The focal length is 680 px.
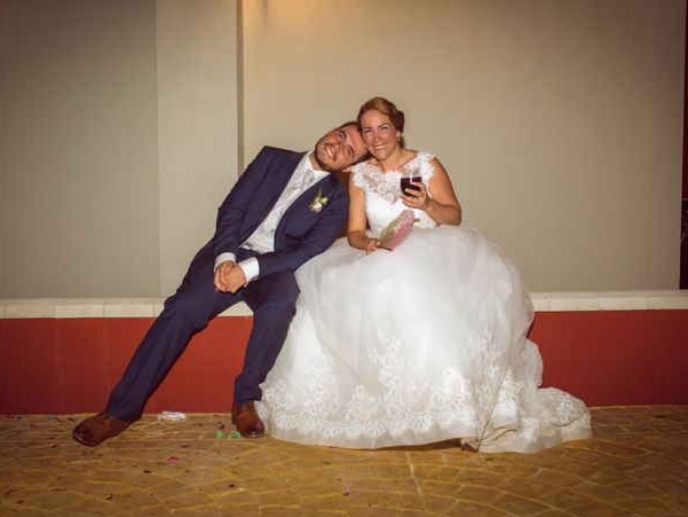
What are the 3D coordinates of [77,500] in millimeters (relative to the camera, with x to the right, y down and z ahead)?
(-984, 891, 2490)

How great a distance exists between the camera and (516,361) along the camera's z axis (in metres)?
3.13

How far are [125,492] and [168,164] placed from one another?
224 cm

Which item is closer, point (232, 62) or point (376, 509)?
point (376, 509)

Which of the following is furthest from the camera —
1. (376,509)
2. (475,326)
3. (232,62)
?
(232,62)

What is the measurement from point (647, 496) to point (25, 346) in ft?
9.80

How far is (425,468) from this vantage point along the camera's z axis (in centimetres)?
278

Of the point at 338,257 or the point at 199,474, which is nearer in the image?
the point at 199,474

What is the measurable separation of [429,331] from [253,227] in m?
1.24

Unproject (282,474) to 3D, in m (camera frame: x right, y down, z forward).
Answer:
(-0.25, 0.87, 2.74)

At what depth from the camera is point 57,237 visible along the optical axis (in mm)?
5049

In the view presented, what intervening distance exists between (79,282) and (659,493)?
412cm

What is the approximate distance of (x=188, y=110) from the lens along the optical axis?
13.8ft

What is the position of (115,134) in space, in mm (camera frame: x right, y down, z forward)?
(-1696, -916, 4989)

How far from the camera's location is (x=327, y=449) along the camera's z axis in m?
3.00

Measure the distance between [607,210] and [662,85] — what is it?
100 cm

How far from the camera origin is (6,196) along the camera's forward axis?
503 cm

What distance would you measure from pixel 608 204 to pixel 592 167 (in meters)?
0.30

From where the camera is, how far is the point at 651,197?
200 inches

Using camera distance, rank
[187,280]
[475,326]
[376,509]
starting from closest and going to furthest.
[376,509], [475,326], [187,280]

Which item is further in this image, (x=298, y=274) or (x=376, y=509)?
(x=298, y=274)

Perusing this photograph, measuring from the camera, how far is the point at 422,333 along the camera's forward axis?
290 cm

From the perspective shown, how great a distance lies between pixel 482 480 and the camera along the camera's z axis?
2651mm
